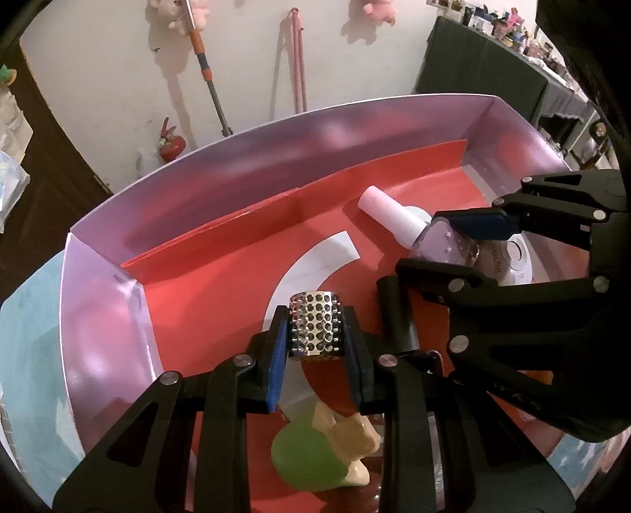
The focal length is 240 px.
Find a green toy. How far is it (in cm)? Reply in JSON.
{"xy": [308, 458], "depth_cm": 7.1}
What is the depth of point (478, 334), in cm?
6.3
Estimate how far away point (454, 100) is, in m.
0.124
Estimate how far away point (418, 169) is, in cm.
15.8
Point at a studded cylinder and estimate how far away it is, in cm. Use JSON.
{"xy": [314, 328], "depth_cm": 10.5}
